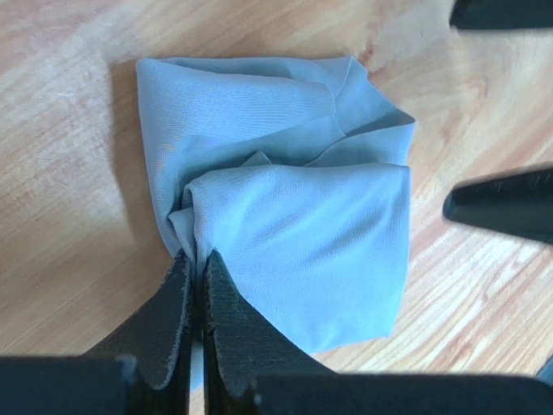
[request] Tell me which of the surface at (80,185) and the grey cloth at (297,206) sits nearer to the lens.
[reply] The surface at (80,185), I think.
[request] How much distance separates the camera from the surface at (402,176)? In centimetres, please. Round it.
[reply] That's 18 cm.
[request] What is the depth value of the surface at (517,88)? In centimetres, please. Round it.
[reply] Depth: 24 cm.
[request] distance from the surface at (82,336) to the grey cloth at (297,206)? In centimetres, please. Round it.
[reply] Approximately 7 cm.
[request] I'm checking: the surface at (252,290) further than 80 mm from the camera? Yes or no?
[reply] yes
